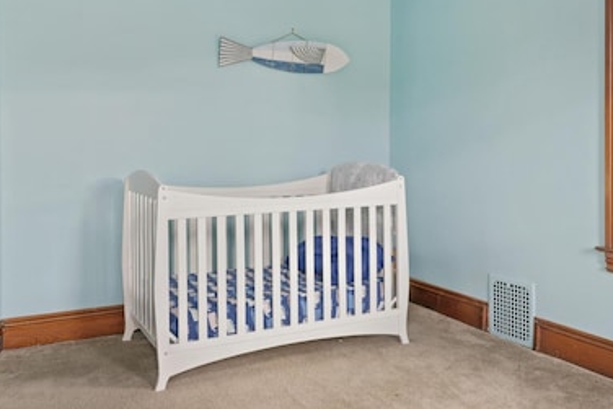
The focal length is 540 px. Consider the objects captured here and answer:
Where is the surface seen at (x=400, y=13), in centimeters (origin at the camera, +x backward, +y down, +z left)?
(-362, -130, -63)

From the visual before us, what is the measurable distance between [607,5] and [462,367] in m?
1.75

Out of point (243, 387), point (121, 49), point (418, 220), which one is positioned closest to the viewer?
point (243, 387)

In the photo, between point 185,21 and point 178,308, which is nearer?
point 178,308

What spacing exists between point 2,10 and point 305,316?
7.16ft

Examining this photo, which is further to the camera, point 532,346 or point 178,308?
point 532,346

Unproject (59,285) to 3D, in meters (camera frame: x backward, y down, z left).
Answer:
(-2.81, 0.43, 1.32)

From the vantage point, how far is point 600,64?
2.51 m

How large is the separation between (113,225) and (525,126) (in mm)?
2255

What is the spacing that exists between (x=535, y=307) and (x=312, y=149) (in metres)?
1.53

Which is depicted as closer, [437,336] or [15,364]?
[15,364]

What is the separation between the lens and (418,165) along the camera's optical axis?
359 cm

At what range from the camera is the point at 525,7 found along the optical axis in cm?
280

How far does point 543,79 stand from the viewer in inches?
109

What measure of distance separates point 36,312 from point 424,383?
6.36 ft

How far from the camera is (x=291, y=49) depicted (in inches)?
131

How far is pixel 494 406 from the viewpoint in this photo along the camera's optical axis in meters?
2.30

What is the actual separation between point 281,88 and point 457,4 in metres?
1.16

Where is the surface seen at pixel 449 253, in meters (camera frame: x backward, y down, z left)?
(-3.40, 0.28, -0.85)

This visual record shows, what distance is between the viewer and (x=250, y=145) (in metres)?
3.28

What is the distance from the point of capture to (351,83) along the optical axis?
142 inches

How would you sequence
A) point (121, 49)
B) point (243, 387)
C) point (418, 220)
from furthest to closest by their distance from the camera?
point (418, 220) > point (121, 49) > point (243, 387)

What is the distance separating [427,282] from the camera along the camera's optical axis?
3561 millimetres
